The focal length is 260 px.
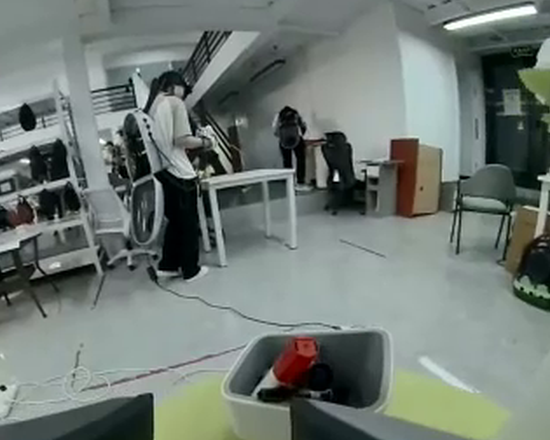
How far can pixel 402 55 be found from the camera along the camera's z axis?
3231 millimetres

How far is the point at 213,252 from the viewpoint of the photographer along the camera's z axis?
2654 mm

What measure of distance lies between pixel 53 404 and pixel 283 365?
1.37 meters

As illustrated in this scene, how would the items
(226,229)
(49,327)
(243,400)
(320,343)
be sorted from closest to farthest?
(243,400)
(320,343)
(49,327)
(226,229)

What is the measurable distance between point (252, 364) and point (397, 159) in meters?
3.81

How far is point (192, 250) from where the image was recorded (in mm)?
2041

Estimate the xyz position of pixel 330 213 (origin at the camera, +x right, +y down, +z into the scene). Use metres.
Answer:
(0.801, -0.096, 3.915)

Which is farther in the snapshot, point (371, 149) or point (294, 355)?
point (371, 149)

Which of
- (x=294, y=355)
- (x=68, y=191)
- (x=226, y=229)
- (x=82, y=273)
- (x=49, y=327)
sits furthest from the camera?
(x=226, y=229)

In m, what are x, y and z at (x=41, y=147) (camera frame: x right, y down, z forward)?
(-2.092, -0.790, 1.901)

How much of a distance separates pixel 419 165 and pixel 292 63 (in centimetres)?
297.4

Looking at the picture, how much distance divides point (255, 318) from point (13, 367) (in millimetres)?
1535

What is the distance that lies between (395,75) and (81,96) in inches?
148.61

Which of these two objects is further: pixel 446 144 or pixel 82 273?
pixel 446 144

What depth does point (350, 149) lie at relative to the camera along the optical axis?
11.803ft

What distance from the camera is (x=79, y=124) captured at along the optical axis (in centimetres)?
245.5

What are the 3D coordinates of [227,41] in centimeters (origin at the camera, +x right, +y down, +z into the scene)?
(-68.5, -314.0, 432.8)

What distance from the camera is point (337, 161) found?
12.086 ft

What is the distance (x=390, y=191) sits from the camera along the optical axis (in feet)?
11.62

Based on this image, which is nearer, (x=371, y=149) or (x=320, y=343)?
(x=320, y=343)

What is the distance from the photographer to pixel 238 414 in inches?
6.66

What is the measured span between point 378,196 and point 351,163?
0.56 metres

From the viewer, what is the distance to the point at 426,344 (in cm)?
118.1
